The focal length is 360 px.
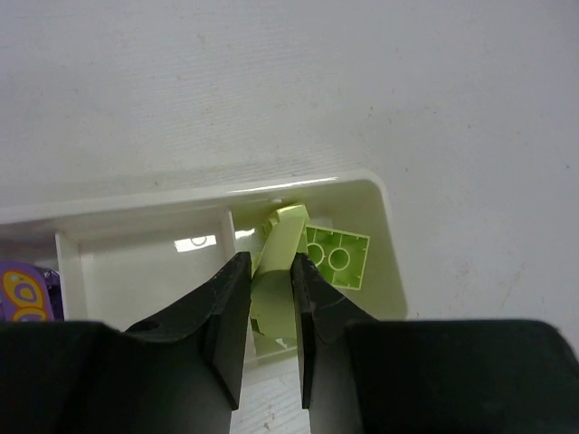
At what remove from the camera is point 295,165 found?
263mm

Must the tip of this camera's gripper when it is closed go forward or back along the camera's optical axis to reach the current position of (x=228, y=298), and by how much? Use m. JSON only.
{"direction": "back", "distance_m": 0.054}

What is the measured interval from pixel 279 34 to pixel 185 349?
0.921 ft

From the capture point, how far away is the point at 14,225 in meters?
0.154

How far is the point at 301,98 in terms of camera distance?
0.904ft

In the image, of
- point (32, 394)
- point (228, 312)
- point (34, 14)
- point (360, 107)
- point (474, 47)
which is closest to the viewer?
point (32, 394)

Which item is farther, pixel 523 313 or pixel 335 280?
pixel 523 313

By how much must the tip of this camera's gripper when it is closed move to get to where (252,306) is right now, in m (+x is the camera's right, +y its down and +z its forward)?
(-0.011, 0.021, 0.004)

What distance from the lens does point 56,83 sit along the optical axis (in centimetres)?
22.3

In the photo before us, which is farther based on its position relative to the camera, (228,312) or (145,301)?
(145,301)

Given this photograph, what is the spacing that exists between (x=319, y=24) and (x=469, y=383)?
12.55 inches

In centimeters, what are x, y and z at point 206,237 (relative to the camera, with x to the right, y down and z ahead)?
(-5.5, 1.0, 22.9)

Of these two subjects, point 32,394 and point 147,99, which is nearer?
point 32,394

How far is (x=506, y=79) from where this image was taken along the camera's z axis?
0.353 meters

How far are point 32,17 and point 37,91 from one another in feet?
0.168

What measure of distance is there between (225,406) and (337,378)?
0.180ft

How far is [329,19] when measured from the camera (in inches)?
11.74

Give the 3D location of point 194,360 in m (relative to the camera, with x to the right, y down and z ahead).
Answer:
(-0.017, 0.024, 0.062)

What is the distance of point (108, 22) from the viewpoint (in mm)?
240

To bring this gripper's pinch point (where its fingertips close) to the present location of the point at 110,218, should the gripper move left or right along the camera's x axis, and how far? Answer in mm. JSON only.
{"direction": "left", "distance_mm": 83}

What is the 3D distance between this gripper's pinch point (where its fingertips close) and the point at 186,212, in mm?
69

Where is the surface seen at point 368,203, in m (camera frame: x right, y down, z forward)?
(0.047, -0.011, 0.217)

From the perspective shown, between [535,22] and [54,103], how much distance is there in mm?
469

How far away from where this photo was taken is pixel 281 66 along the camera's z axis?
27.5 centimetres

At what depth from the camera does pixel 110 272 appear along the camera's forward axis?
209 millimetres

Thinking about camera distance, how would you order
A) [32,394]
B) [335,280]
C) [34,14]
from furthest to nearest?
[34,14], [335,280], [32,394]

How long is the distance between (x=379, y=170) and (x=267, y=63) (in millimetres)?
121
